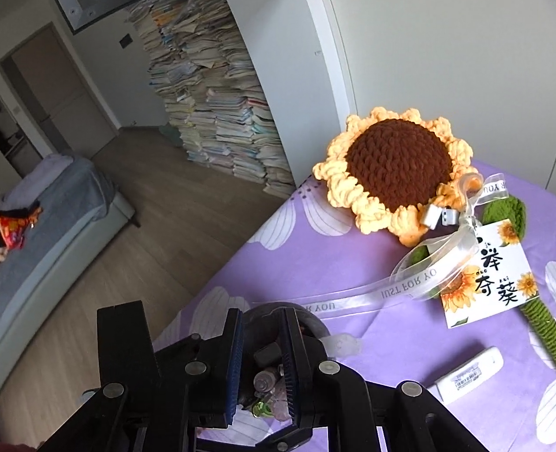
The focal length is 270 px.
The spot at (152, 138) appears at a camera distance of 2.315 metres.
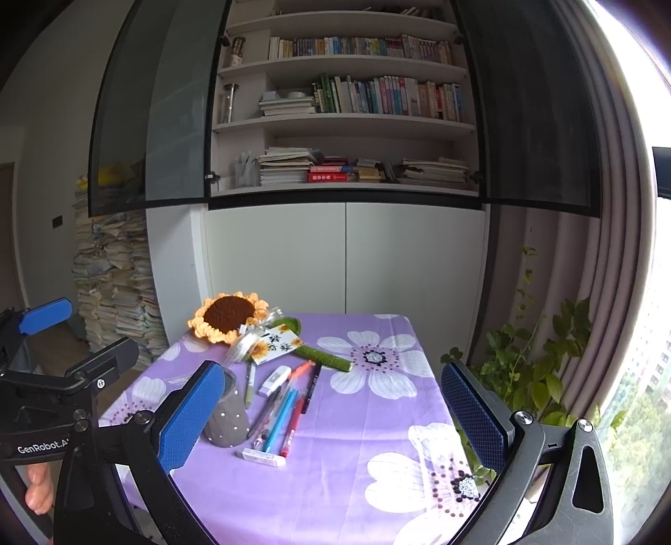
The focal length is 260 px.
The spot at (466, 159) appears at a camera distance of 0.861 metres.
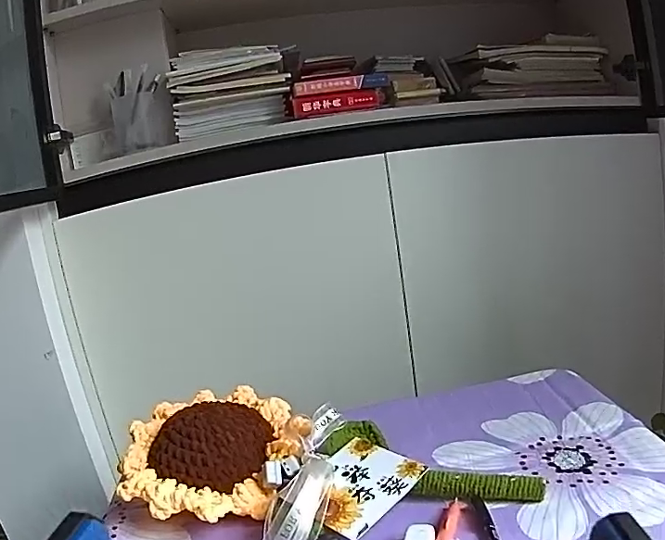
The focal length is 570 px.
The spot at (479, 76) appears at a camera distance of 0.994 metres.
